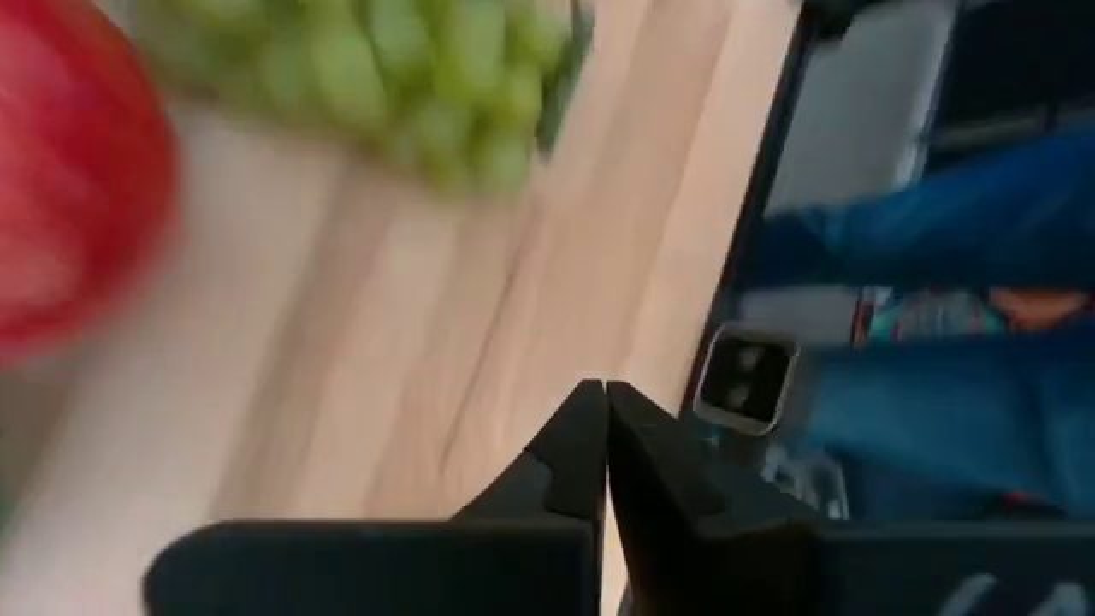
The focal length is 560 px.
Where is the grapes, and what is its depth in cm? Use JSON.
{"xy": [394, 77], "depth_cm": 14.4}
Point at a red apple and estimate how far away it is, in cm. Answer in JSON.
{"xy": [71, 189], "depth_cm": 9.2}
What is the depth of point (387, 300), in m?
0.190
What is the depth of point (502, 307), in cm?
21.4
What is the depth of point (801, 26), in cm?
29.3
